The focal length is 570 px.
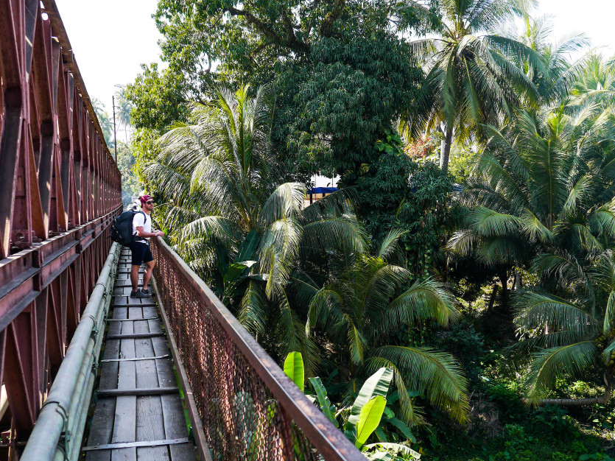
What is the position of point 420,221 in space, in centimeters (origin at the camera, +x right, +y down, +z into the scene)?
(301, -25, 1503)

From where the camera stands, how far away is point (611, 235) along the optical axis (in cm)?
1423

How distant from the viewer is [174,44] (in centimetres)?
1716

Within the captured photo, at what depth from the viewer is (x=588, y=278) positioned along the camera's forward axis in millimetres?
14000

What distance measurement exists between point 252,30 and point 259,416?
1636 cm

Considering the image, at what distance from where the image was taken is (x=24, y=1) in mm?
2666

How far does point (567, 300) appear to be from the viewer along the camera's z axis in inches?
569

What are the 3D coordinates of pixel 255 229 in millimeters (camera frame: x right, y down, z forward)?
(-1163, -26, 12705)

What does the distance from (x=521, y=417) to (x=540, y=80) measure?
36.8 ft

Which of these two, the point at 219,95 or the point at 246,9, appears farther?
the point at 246,9

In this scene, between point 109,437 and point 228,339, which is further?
point 109,437

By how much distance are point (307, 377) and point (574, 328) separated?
6.86 m

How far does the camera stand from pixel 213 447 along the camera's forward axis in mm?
3141

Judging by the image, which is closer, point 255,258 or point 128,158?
point 255,258

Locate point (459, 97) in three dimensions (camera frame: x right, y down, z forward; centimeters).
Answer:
(492, -431, 1813)

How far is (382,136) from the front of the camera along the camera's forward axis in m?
15.6

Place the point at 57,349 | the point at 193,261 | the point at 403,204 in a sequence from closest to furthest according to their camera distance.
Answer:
the point at 57,349 → the point at 193,261 → the point at 403,204

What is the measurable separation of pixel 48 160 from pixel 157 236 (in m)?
4.00

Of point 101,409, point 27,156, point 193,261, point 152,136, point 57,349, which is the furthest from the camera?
point 152,136

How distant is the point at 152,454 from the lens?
3.41 meters

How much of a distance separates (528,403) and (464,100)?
9571mm

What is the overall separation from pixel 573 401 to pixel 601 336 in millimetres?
3002

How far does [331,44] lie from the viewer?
1504 cm
